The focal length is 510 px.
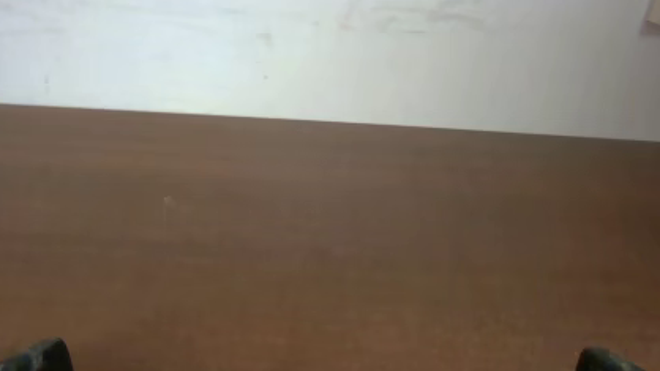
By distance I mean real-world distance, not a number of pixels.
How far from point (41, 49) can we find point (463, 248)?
520 mm

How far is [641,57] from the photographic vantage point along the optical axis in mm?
578

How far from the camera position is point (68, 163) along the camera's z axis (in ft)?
1.66

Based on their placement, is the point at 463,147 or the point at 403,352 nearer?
the point at 403,352

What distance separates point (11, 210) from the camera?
1.408 feet

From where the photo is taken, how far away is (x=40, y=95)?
61.8 cm

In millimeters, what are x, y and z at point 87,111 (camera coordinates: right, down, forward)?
(-294, -90, 619)

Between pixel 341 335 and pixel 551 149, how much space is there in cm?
38.8

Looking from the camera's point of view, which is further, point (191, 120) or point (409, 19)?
point (191, 120)

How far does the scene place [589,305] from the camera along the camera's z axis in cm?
36.4

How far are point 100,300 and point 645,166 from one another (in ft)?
1.84

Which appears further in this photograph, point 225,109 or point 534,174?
point 225,109

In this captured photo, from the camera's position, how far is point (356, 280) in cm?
37.6

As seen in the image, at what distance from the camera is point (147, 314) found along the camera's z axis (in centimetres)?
33.3

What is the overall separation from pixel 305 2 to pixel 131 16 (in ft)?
0.64

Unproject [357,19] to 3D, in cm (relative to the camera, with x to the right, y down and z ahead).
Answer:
(3.0, -18.3, 56.6)

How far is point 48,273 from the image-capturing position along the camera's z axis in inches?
14.33

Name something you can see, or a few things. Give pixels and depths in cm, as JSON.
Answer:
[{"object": "pale wall", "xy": [299, 2], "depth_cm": 55.9}]
